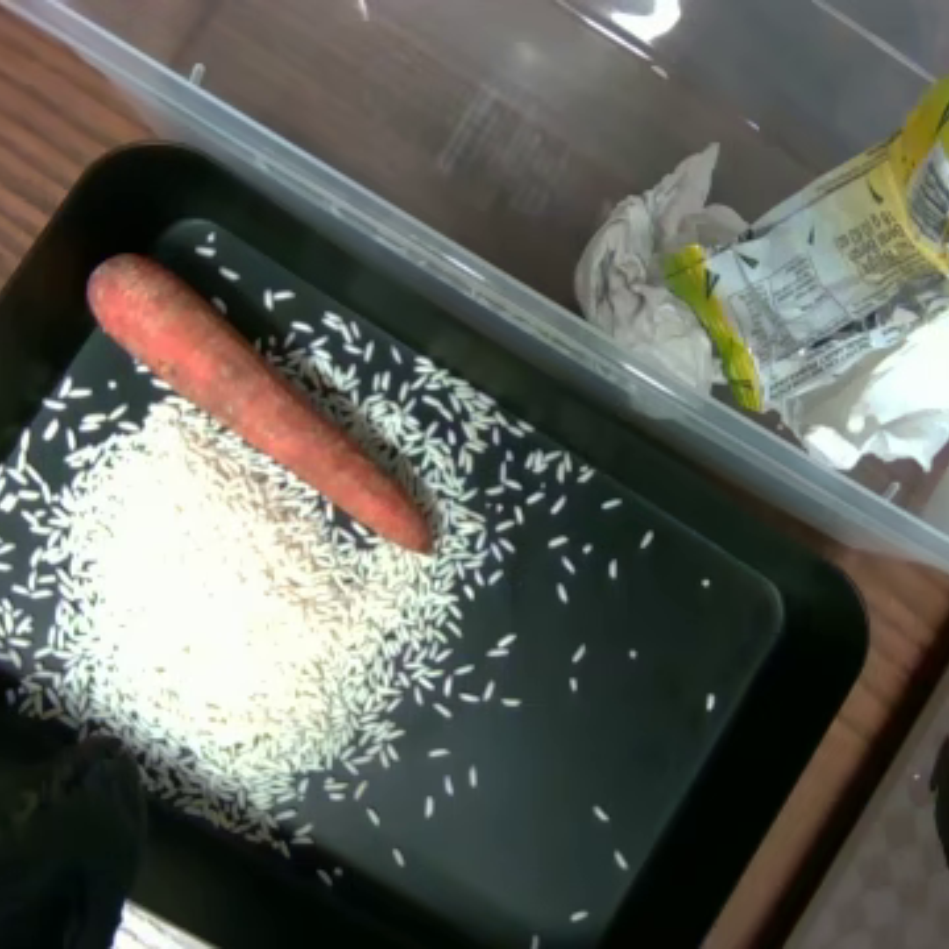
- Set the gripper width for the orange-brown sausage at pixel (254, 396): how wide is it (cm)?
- My estimate is 2.2 centimeters.
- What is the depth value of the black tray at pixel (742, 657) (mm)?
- Looks like 302 millimeters.
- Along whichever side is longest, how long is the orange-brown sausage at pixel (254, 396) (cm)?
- I'd put the orange-brown sausage at pixel (254, 396) at 13.1 centimeters.
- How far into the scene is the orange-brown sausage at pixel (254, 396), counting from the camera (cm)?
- Its depth is about 25.7 centimeters.
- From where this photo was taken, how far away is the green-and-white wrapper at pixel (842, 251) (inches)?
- Its depth is about 10.2 inches.
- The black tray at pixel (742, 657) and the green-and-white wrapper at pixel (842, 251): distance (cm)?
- They're about 14.1 centimeters apart.
